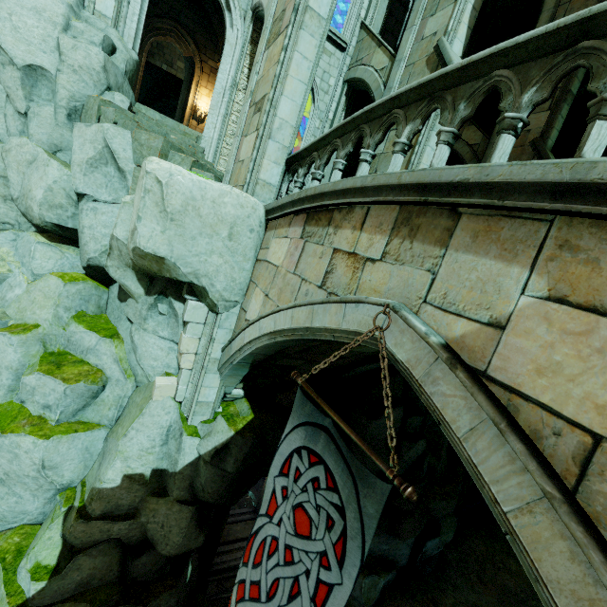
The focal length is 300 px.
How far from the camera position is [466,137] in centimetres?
1397

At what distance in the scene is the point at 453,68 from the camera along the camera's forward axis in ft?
10.7

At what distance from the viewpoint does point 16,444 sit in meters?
6.98

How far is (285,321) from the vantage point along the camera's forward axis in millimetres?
4977

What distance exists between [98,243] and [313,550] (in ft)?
27.6

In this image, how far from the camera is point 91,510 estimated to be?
23.1ft

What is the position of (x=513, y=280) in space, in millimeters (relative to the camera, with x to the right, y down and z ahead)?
(1586, -175, 2291)

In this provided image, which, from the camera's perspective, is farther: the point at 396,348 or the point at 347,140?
the point at 347,140

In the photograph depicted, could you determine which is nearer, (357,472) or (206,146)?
(357,472)

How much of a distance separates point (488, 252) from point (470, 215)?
1.35 feet

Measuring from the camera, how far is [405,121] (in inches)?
154

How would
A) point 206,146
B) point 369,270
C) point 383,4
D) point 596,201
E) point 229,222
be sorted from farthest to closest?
point 383,4 → point 206,146 → point 229,222 → point 369,270 → point 596,201

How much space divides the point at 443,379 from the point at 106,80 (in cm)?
1115

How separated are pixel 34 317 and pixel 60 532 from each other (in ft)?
17.3

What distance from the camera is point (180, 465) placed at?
7.41 meters

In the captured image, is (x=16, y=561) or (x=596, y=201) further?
(x=16, y=561)

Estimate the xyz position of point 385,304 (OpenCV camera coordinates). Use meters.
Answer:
(0.83, 0.01, 3.05)

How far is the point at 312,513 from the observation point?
11.0 ft

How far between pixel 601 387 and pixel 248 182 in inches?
256

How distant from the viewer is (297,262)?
5.26m

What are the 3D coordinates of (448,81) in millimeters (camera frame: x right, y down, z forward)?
(1625, -2499, 3410)

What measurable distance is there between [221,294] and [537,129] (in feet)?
43.3

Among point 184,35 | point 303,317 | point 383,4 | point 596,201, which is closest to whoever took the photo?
point 596,201
